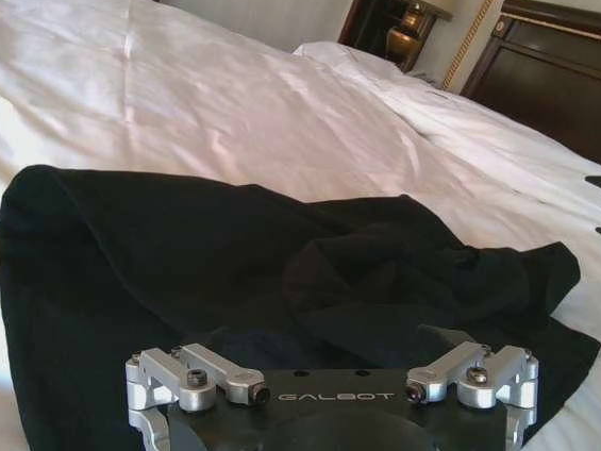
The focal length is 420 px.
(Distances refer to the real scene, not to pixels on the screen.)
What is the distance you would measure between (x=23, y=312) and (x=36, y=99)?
0.323 metres

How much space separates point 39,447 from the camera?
177 millimetres

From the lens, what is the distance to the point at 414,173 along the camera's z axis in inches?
32.06

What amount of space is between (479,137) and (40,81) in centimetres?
95.5

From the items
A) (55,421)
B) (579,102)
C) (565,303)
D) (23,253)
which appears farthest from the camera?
(579,102)

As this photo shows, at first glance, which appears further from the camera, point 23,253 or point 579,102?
point 579,102

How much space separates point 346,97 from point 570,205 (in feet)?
1.895

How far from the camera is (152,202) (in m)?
0.284

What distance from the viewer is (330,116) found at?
90.6 cm

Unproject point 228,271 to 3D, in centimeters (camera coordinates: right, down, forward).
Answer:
(-4.9, 3.1, 28.4)

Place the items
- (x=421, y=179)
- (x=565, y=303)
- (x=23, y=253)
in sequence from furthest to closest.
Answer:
(x=421, y=179) > (x=565, y=303) > (x=23, y=253)

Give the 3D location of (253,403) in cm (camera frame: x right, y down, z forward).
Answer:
(-1.3, 5.1, 11.8)

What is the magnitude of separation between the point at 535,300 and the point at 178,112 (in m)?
0.494

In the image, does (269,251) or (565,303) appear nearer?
(269,251)

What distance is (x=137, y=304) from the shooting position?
0.252 m

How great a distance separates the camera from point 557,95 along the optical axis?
192.5cm

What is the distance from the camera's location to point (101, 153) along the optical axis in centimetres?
38.2

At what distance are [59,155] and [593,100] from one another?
2.086 metres

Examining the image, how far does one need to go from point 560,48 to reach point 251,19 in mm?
2398

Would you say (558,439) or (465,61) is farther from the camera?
(465,61)

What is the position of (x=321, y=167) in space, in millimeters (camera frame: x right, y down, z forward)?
(33, -88, 644)

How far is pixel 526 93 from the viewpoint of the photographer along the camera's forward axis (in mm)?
2068

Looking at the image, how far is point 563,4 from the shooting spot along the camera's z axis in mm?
1982
